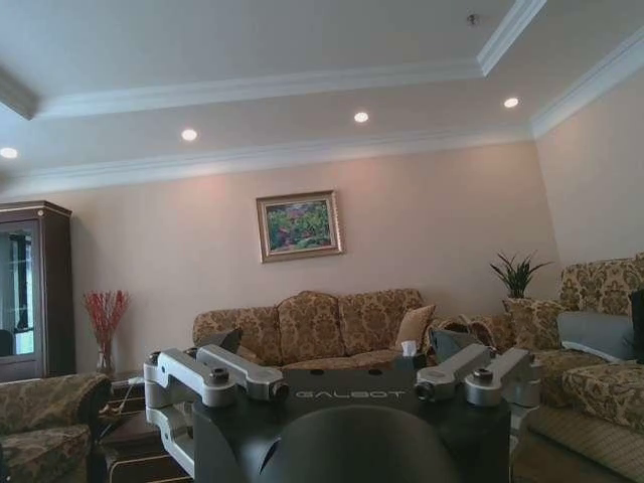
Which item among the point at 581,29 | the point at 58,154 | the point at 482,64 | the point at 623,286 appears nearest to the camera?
the point at 623,286

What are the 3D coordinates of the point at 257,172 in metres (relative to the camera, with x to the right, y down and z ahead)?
(-0.597, -0.711, 3.907)

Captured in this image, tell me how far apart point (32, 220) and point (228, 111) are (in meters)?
1.921

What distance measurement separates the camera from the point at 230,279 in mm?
3737

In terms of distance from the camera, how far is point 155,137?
3.414 m

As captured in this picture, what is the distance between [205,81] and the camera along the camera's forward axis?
2.891m

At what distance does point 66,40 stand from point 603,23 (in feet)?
11.279

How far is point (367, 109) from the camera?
3.396 meters

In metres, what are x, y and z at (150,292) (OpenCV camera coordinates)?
(-1.565, 0.451, 3.682)

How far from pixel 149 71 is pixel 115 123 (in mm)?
630

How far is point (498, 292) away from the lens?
3800 mm

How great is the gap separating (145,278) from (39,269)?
0.834m

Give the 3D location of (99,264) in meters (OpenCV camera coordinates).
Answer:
(-2.062, 0.188, 3.697)

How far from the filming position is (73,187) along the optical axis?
12.451 feet

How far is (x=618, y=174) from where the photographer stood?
10.403 feet

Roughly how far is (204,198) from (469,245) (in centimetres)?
263.9

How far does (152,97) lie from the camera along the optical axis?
9.522 ft

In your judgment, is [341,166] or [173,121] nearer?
[173,121]

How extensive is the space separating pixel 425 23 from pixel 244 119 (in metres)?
1.566

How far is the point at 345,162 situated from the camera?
3.965 metres

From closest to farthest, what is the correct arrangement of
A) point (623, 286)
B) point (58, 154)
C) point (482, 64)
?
point (623, 286)
point (482, 64)
point (58, 154)

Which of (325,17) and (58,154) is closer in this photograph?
(325,17)

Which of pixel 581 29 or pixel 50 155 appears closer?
pixel 581 29
